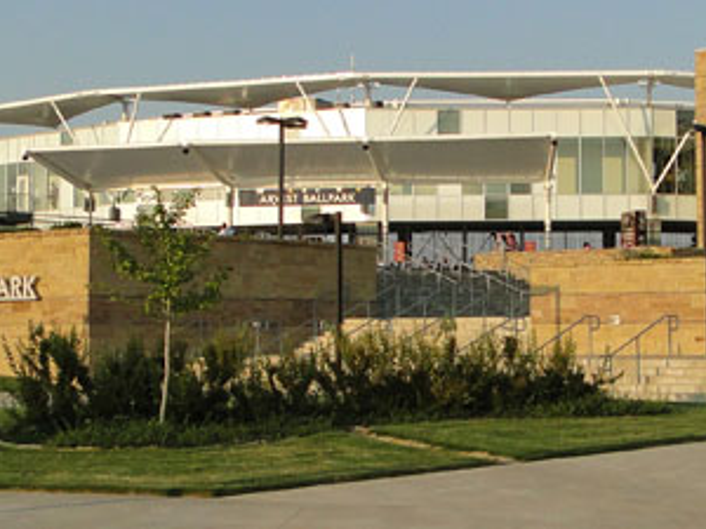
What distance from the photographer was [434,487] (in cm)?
1355

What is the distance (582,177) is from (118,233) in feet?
97.8

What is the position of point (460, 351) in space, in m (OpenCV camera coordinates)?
(1.77, 1.44, 23.41)

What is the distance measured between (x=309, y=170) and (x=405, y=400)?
30.8m

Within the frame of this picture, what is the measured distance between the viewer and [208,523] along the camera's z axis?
11.2 m

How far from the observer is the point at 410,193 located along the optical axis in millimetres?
61988

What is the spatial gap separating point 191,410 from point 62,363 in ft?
5.78

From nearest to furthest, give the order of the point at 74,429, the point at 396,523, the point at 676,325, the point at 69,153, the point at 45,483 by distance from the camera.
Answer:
the point at 396,523 < the point at 45,483 < the point at 74,429 < the point at 676,325 < the point at 69,153

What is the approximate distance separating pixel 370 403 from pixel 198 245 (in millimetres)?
3448

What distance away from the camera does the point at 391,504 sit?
12424 millimetres

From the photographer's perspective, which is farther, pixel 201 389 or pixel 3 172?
pixel 3 172

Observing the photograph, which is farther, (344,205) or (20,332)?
(344,205)

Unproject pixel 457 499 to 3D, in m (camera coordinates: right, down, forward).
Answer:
(0.94, 2.11, 12.70)

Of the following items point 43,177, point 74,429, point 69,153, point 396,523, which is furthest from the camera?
point 43,177

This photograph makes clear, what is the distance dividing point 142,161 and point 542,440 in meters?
35.9

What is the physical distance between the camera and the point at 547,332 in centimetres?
3506

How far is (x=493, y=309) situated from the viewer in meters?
39.0

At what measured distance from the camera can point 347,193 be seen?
2200 inches

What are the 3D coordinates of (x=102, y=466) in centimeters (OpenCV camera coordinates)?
(-258, 210, 1506)

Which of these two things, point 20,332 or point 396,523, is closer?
point 396,523

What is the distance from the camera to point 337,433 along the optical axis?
18562 mm

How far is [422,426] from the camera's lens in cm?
1938

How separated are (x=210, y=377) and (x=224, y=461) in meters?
4.06
